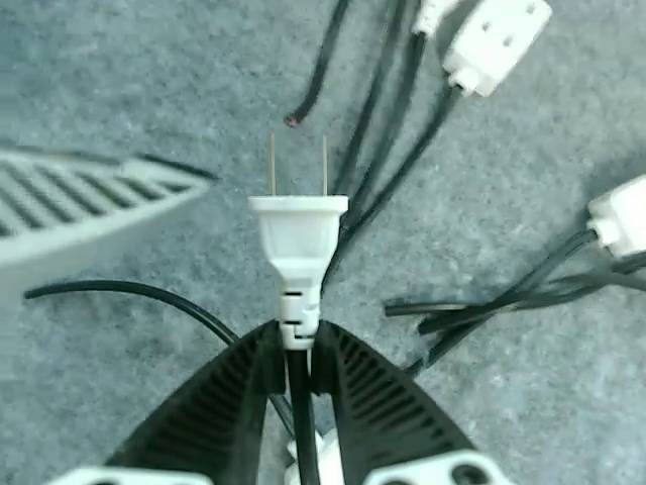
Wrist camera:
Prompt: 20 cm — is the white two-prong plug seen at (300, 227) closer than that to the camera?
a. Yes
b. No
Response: a.

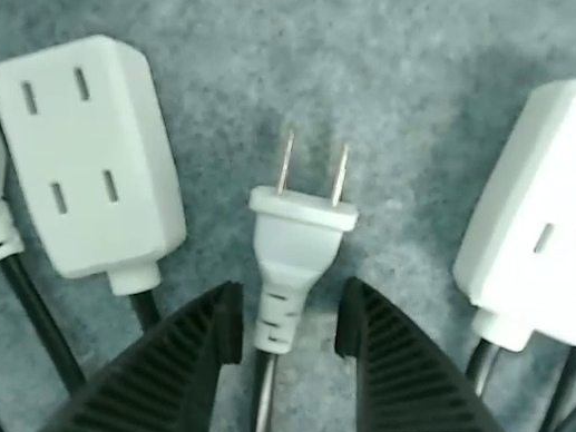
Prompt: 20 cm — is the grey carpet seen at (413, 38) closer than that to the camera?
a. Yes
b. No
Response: a.

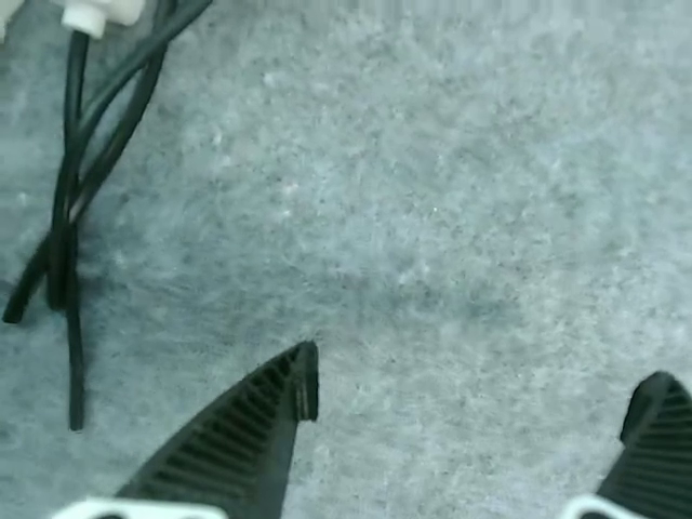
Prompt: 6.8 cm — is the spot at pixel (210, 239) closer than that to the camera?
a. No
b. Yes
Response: a.

